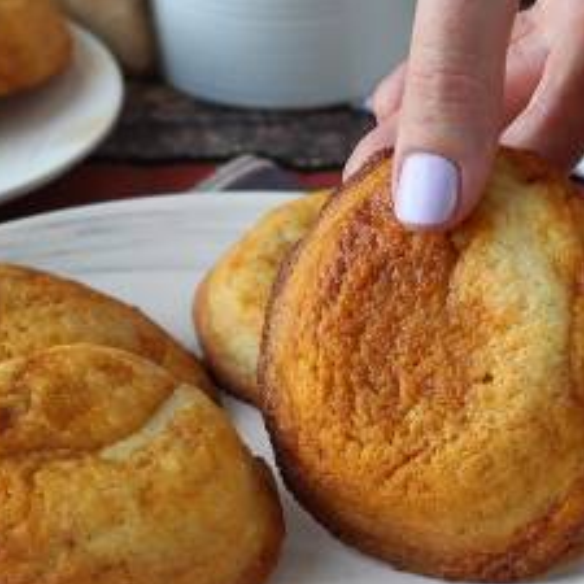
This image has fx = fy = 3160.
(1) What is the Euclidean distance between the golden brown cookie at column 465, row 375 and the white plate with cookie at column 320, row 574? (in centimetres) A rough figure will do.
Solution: Close to 6 cm.
